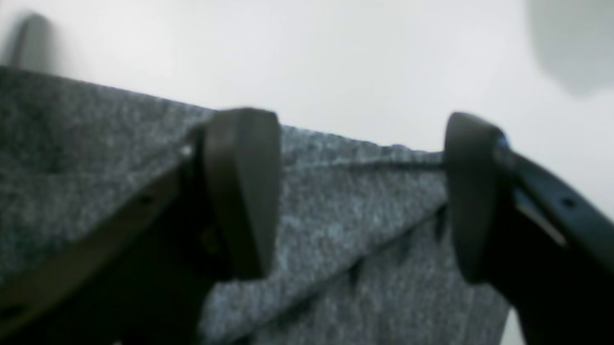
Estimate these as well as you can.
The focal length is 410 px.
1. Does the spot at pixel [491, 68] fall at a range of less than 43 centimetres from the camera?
Yes.
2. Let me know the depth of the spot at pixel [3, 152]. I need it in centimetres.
Approx. 18.0 centimetres.
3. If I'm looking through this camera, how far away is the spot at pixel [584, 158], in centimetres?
Approx. 20.5 centimetres.
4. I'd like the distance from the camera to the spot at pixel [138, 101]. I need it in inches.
Approx. 7.4 inches.
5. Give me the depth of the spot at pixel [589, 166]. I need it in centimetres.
Approx. 20.4 centimetres.
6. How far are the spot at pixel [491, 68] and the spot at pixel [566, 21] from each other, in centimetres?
Approx. 6.3 centimetres.
